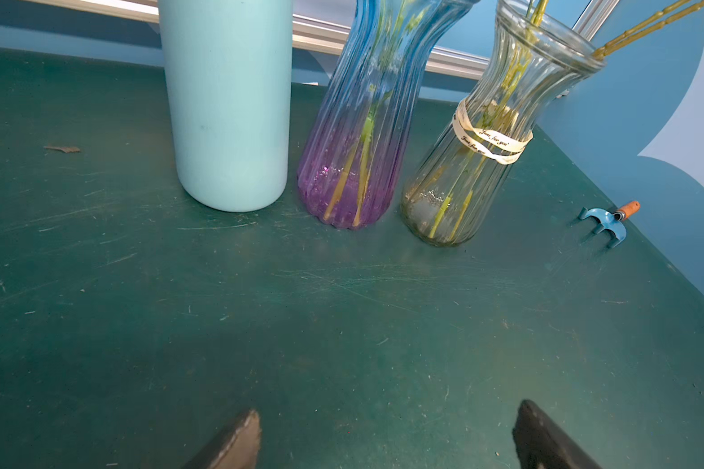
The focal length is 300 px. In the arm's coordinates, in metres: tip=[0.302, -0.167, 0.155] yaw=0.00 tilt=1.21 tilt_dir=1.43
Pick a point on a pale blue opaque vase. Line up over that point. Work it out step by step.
Pale blue opaque vase: at (226, 85)
Where the gripper would land: (312, 459)
Offset right in the picture ≈ -0.104 m
Offset up in the picture ≈ 0.174 m
Picture right, in the arm's axes = (cos(yaw), sin(yaw)) = (cos(0.00), sin(0.00)) = (1.000, 0.000)
Picture up, in the arm's axes = (-sin(yaw), cos(yaw)) = (0.000, 1.000)
Move = offset right × picture right + offset up × picture up = -0.104 × (1.000, 0.000) + 0.174 × (0.000, 1.000) = (-0.104, 0.174) m
Goal = tip + move = (0.302, -0.167) + (-0.104, 0.174) = (0.198, 0.007) m
Distance to move = √((-0.104)² + 0.174²) = 0.203 m
Lined up to begin with (within 0.02 m)? 0.203 ≥ 0.02, so no
